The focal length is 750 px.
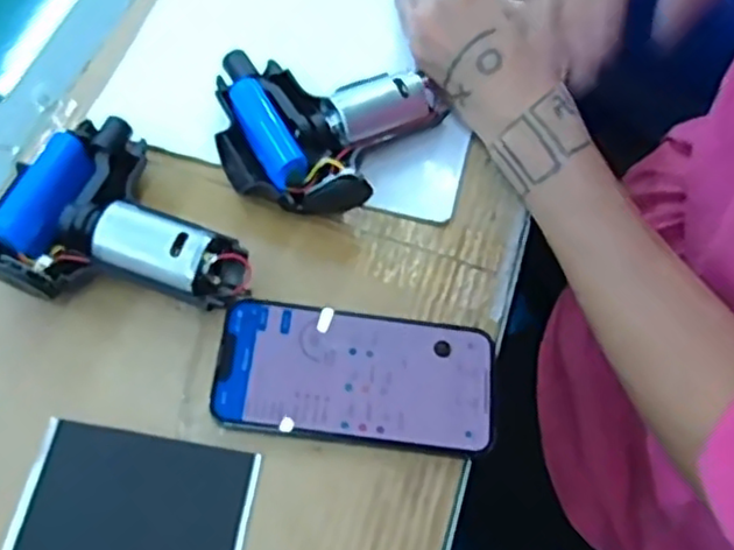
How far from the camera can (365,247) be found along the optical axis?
44.0 centimetres

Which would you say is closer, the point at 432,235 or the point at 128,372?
the point at 128,372

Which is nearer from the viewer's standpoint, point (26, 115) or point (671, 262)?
point (671, 262)

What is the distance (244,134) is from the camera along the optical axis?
445 mm

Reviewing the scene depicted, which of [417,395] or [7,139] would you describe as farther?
[7,139]

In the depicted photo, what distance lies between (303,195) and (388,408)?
0.127 metres

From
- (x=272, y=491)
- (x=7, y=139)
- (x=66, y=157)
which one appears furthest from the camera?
(x=7, y=139)

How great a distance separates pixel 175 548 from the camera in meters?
0.354

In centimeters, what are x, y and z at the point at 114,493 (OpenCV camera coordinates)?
(-12.2, 10.5, 36.1)

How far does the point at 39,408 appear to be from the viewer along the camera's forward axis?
376 mm

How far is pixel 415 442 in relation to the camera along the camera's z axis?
378 millimetres

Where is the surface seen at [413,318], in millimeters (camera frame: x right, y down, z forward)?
(25, 24, 415)

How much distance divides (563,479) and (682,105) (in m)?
0.369

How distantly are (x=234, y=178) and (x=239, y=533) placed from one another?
7.80 inches

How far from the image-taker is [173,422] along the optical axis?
377 mm

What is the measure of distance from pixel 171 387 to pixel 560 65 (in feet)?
0.937

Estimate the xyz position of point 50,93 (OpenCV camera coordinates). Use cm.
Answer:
(-20.6, -11.8, 48.3)

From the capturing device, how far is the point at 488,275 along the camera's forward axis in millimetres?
436

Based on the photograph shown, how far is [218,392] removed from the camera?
379mm

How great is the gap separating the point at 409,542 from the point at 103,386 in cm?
17.3

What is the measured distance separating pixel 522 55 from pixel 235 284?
0.213 metres

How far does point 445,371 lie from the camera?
1.309 feet

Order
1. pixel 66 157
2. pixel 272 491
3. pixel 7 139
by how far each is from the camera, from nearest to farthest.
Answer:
1. pixel 272 491
2. pixel 66 157
3. pixel 7 139
